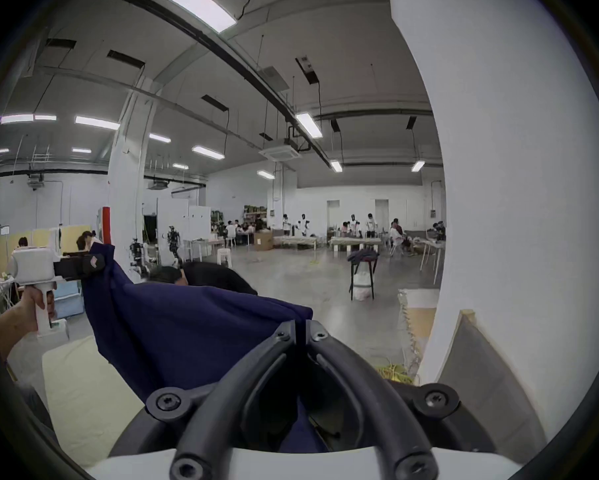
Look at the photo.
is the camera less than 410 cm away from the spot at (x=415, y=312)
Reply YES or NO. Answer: YES
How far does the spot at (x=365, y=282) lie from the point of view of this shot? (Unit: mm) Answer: Somewhere near 2711 mm.
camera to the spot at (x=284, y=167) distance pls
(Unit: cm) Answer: I'd estimate 842.4 cm.
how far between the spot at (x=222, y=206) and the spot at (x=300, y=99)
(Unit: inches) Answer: About 242.8 in.
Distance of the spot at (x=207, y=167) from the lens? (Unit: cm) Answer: About 928.6 cm.
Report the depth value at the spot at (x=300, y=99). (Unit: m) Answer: Around 5.045 m.
